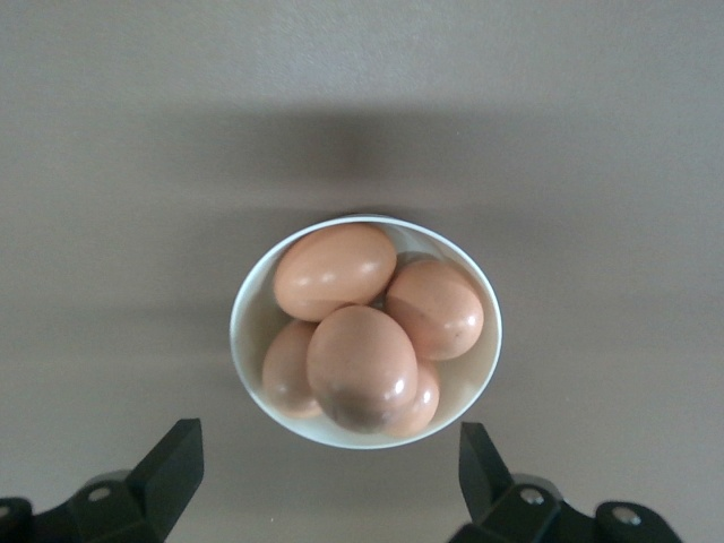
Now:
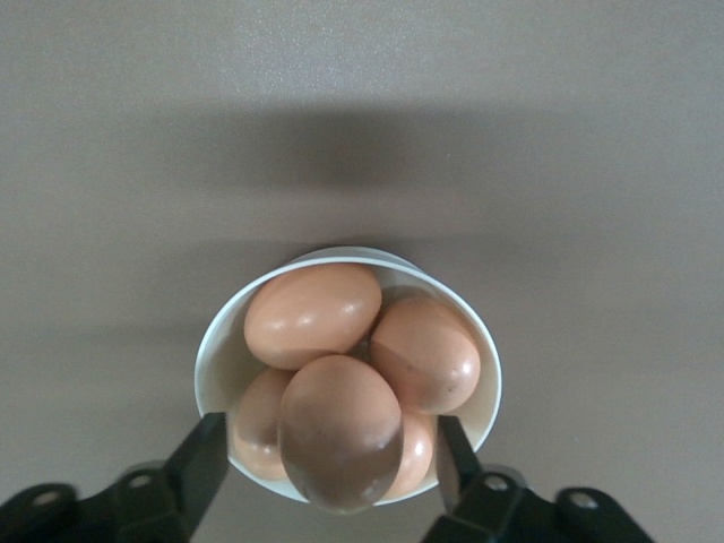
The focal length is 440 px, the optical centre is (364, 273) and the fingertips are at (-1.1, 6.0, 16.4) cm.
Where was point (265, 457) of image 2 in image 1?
[291, 399]
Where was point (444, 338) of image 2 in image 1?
[452, 291]
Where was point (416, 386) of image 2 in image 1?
[428, 332]
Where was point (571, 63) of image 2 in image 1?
[569, 52]
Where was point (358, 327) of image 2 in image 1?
[375, 282]
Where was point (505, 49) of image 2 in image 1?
[510, 38]
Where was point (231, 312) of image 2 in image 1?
[262, 270]
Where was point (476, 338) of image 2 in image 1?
[480, 294]
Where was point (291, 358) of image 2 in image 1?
[316, 309]
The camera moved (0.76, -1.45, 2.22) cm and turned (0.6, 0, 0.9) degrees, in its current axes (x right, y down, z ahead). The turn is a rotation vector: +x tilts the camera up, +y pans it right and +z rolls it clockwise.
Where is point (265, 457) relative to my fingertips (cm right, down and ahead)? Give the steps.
Same point in image 1: (291, 399)
Lens distortion: small
Corrected for the turn = (291, 399) rotated by (-0.6, 0, -0.9) degrees = (293, 405)
Parallax in y = 405 - 457 = -52 px
Pixels from centre = 405 - 273 = 132 px
Depth = (focal length * move down - pixels from centre * move ahead) / parallax = (440 * (-1.45) - 132 * 2.22) / (-52) = (-638 - 293.04) / (-52) = -931.04 / (-52) = 17.9 cm
Right of the camera = (x - centre x) * depth / focal length = (265 - 364) * 17.9 / 440 = -4.0 cm
Down from the camera = (y - centre y) * depth / focal length = (457 - 273) * 17.9 / 440 = 7.5 cm
From the fingertips = (right, down, depth) - fingertips = (-4.0, 7.5, 17.9) - (-1.1, 6.0, 16.4) = (-2.9, 1.5, 1.5) cm
Would the fingertips close on that exact spot? maybe
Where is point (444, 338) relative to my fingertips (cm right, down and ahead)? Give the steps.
Same point in image 1: (452, 291)
Lens distortion: small
Corrected for the turn = (452, 291) rotated by (-0.6, 0, -0.9) degrees = (452, 294)
Parallax in y = 294 - 338 = -44 px
Pixels from centre = 294 - 273 = 21 px
Depth = (focal length * move down - pixels from centre * move ahead) / parallax = (440 * (-1.45) - 21 * 2.22) / (-44) = (-638 - 46.62) / (-44) = -684.62 / (-44) = 15.6 cm
Right of the camera = (x - centre x) * depth / focal length = (444 - 364) * 15.6 / 440 = 2.8 cm
Down from the camera = (y - centre y) * depth / focal length = (338 - 273) * 15.6 / 440 = 2.3 cm
From the fingertips = (right, down, depth) - fingertips = (2.8, 2.3, 15.6) - (-1.1, 6.0, 16.4) = (3.9, -3.7, -0.8) cm
Would the fingertips close on that exact spot? no
